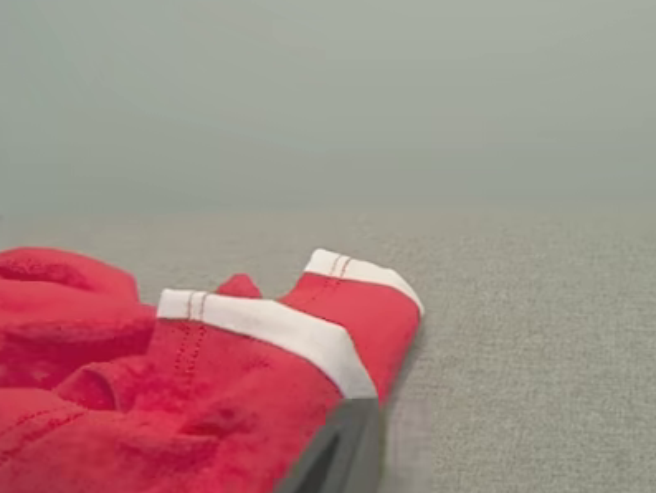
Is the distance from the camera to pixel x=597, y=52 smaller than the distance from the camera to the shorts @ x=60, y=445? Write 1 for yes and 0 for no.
0

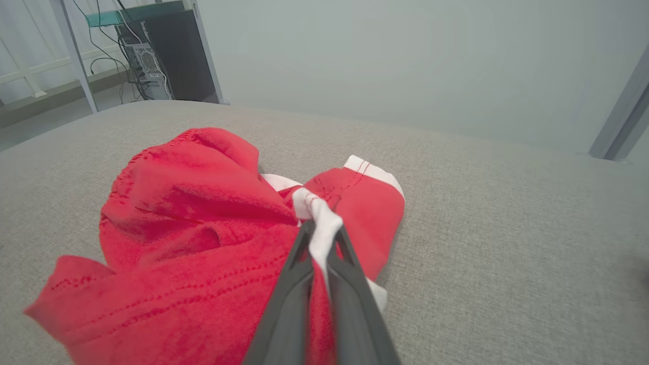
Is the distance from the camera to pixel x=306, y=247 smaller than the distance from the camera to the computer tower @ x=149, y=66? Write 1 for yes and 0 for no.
1

